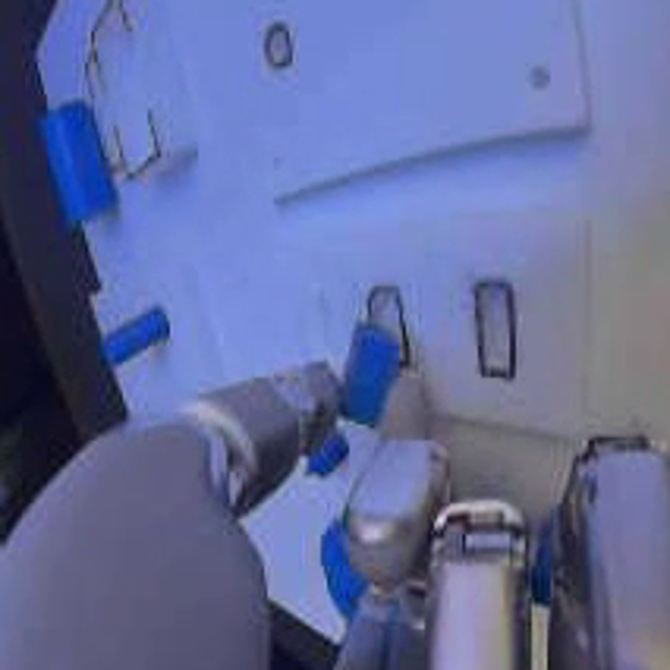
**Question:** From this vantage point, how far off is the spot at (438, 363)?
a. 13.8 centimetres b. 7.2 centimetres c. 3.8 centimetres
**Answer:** a

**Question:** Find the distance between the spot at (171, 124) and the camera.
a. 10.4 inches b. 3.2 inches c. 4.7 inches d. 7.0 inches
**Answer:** d

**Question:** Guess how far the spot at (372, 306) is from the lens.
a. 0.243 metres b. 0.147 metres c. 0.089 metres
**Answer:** b

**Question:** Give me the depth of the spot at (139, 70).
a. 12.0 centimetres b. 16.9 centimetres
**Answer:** b

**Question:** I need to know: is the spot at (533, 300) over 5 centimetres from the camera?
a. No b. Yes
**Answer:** b

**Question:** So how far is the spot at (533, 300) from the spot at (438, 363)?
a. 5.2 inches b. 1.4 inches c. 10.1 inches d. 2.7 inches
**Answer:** b

